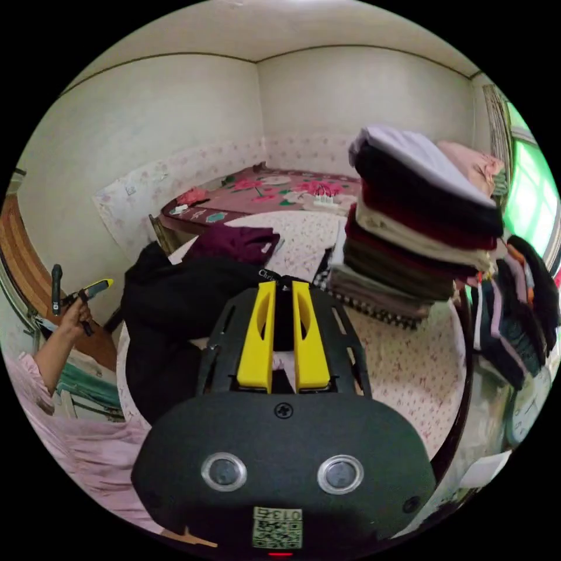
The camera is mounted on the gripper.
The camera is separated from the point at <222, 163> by 2043 mm.
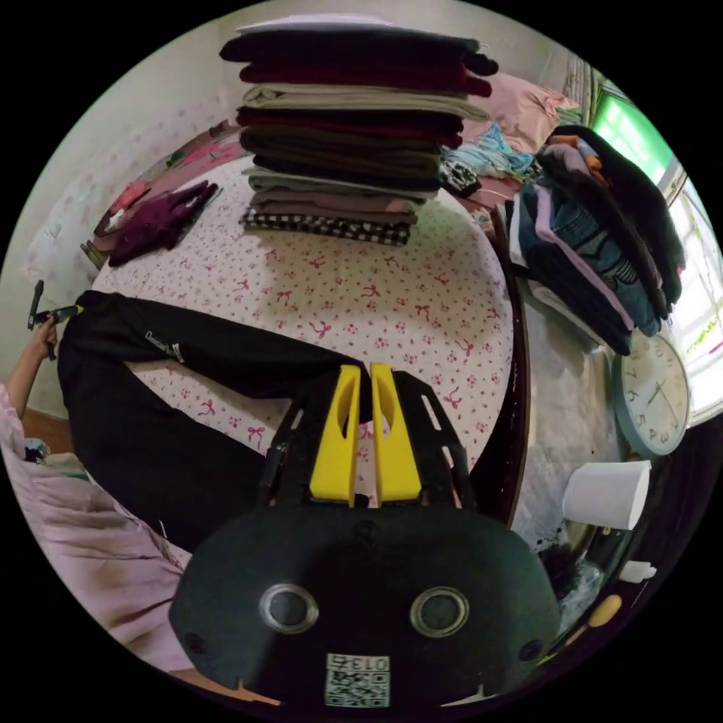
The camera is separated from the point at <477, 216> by 621 mm.
